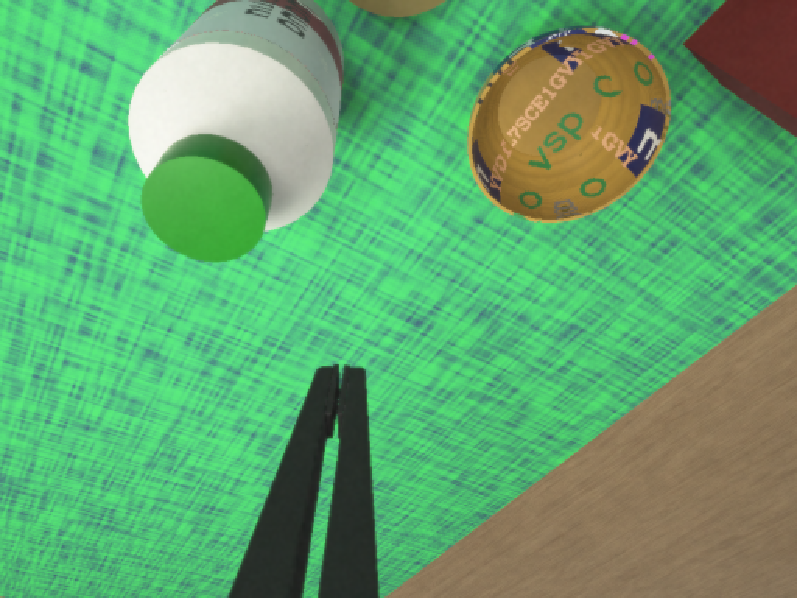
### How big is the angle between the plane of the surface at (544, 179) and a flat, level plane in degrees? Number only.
54

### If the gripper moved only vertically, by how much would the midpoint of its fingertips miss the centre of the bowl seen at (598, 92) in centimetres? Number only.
8.6

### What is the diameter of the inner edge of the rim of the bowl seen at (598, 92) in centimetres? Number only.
7.8

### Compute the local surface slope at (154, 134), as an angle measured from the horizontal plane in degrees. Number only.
55

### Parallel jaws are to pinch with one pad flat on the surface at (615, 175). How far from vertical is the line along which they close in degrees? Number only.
71

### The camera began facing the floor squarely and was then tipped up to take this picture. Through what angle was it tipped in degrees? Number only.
39

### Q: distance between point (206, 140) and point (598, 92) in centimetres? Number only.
18.1

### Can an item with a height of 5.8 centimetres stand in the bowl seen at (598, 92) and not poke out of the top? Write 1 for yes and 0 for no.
0

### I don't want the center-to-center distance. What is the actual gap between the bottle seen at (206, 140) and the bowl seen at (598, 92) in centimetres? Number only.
5.1

